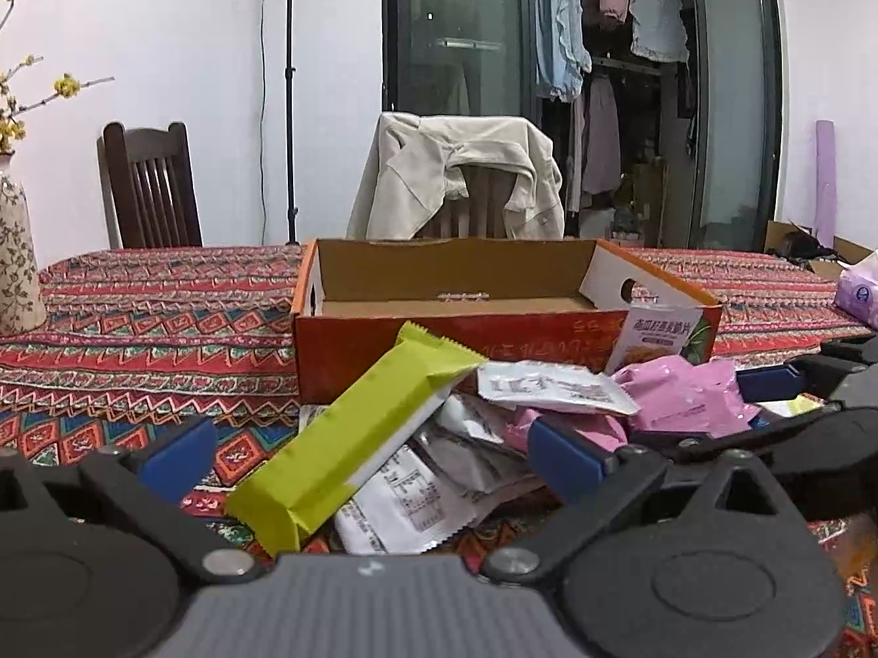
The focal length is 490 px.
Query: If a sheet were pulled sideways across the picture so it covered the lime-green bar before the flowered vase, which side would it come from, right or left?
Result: right
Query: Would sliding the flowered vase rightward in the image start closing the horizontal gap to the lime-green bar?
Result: yes
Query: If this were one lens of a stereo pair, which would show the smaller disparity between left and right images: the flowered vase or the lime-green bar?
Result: the flowered vase
